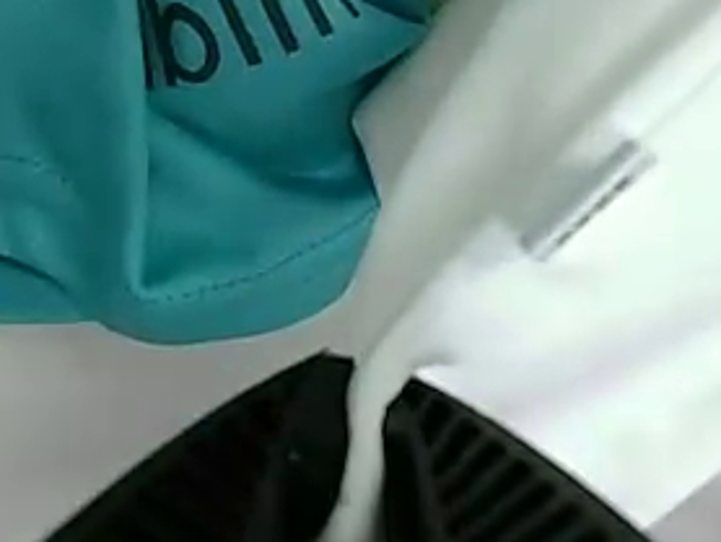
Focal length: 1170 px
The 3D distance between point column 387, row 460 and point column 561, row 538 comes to 0.03 m.
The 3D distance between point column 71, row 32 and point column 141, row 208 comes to 0.03 m.
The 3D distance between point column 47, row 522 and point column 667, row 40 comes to 0.18 m.
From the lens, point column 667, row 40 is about 0.14 m away.
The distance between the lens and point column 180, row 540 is 0.10 m.
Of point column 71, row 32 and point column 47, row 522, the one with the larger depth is point column 47, row 522.
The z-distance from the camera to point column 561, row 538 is 0.10 m.
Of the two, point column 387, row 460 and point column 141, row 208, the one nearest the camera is point column 387, row 460.
